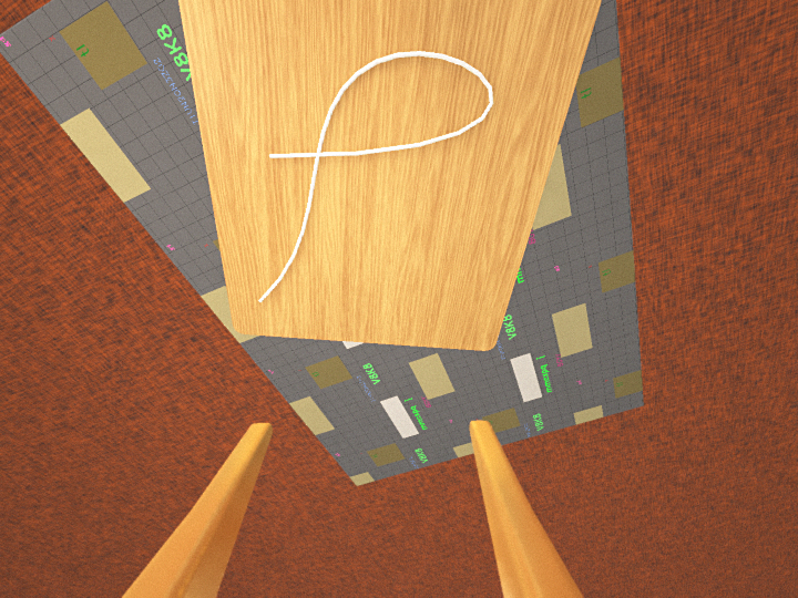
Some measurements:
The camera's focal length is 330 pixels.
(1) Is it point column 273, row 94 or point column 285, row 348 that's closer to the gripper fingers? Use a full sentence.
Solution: Of point column 273, row 94 and point column 285, row 348, the one the claw is nearest to is point column 273, row 94.
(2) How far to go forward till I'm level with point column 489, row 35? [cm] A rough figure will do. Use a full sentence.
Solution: Point column 489, row 35 lies ahead of the gripper tips, along the gripper axis, by 30 centimetres.
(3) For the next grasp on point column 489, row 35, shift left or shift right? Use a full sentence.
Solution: Horizontally, point column 489, row 35 is offset from the gripper to the right.
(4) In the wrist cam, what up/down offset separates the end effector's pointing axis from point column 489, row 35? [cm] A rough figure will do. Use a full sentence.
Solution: In gripper coordinates, the vertical delta from the gripper's pointing axis to point column 489, row 35 is 17 centimetres up.
